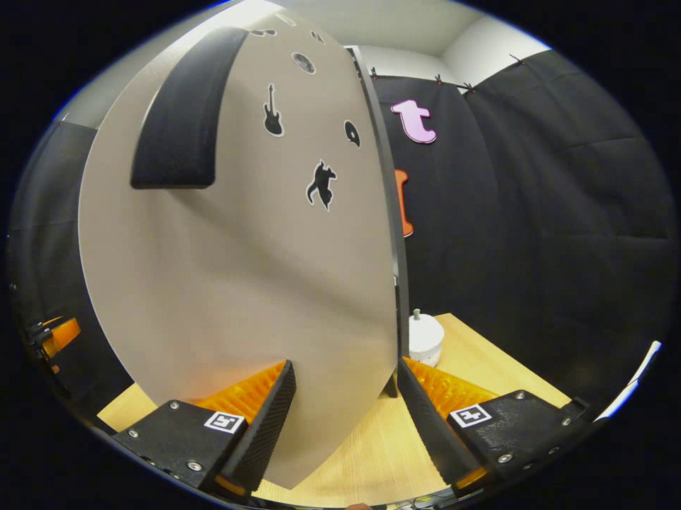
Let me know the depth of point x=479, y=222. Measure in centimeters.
Depth: 86.5 cm.
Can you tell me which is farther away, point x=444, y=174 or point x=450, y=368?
Point x=444, y=174 is deeper.
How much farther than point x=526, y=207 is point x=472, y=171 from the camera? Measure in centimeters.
That's about 15.5 cm.
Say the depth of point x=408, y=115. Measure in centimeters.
It's 83.4 cm away.
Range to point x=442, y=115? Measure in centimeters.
I'd estimate 84.7 cm.
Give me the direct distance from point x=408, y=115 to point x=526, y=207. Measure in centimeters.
~70.5 cm
